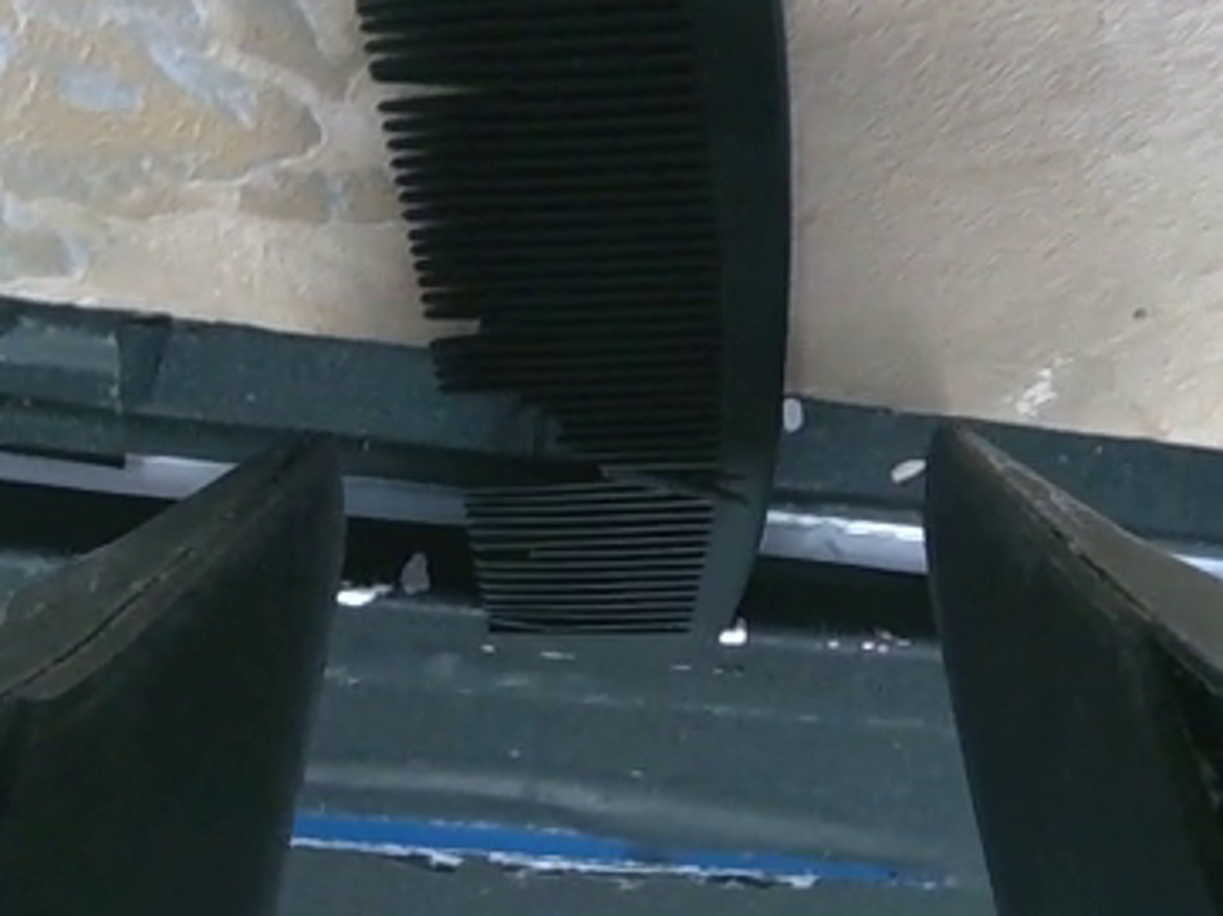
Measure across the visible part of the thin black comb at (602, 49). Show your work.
Real span ≈ 3.5 cm
Edge pixels: (378, 75), (781, 30)
Span in the image = √((781 - 378)² + (75 - 30)²) = 406 px
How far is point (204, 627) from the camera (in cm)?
10.4
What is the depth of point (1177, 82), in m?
0.118
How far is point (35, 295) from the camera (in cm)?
13.2
